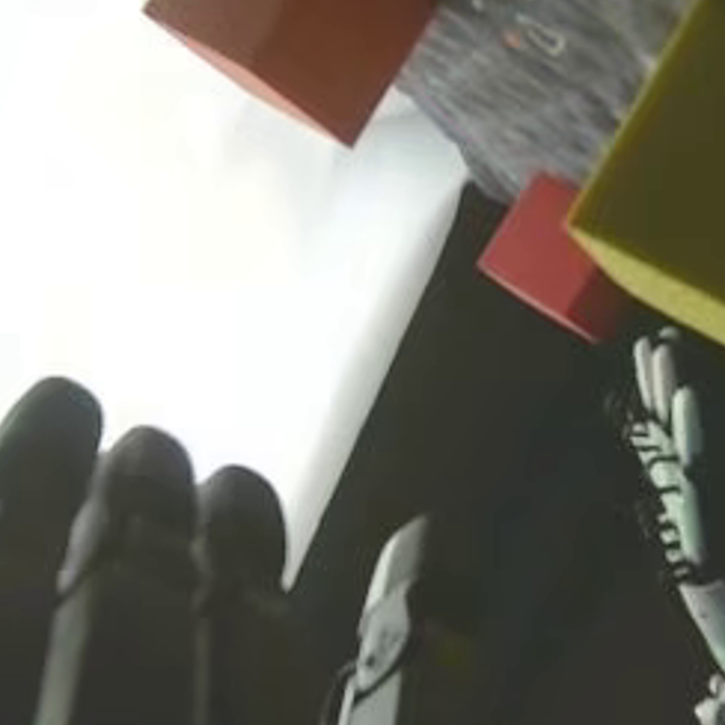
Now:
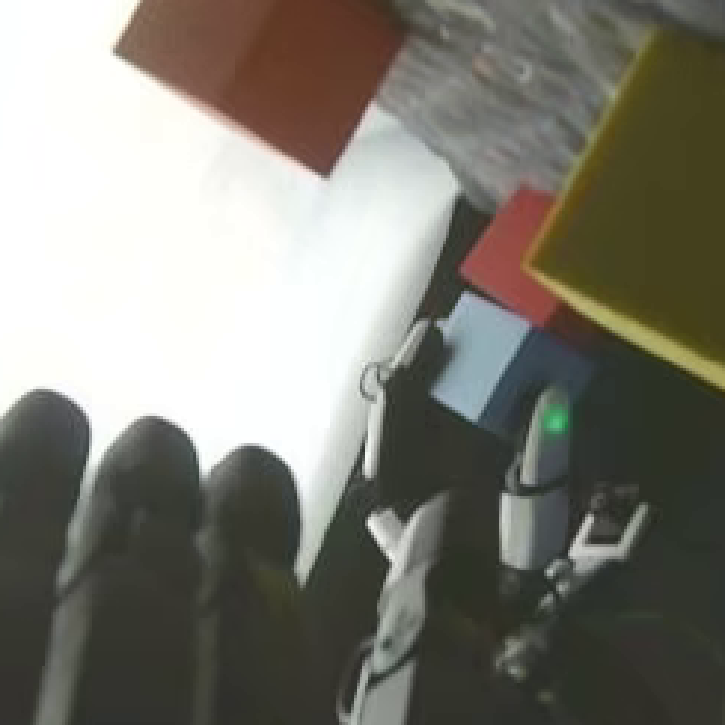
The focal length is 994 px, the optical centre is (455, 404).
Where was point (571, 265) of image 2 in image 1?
[613, 228]
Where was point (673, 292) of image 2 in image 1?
[717, 249]
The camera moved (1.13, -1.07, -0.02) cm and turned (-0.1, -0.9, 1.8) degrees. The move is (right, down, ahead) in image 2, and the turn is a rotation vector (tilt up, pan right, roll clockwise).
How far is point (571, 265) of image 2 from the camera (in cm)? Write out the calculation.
In image 1: (613, 228)
Lens distortion: small
Without the rotation = (613, 228) rotated by (0.1, 0.9, -1.8) degrees = (623, 221)
Disparity in x = 623 − 571 = 52 px
Pixels from centre = 623 − 455 = 168 px
Depth = (focal length × move right − pixels from centre × move ahead) ÷ disparity = (994 × 1.13 − 168 × (-0.02)) ÷ 52 = (1123.22 − (-3.36)) ÷ 52 = 1126.58 ÷ 52 = 21.7 cm
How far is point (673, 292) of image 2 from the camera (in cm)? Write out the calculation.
In image 1: (717, 249)
Lens distortion: small
Without the rotation = (717, 249) rotated by (0.1, 0.9, -1.8) degrees = (729, 238)
Disparity in x = 729 − 673 = 56 px
Pixels from centre = 729 − 455 = 274 px
Depth = (focal length × move right − pixels from centre × move ahead) ÷ disparity = (994 × 1.13 − 274 × (-0.02)) ÷ 56 = (1123.22 − (-5.48)) ÷ 56 = 1128.7 ÷ 56 = 20.2 cm
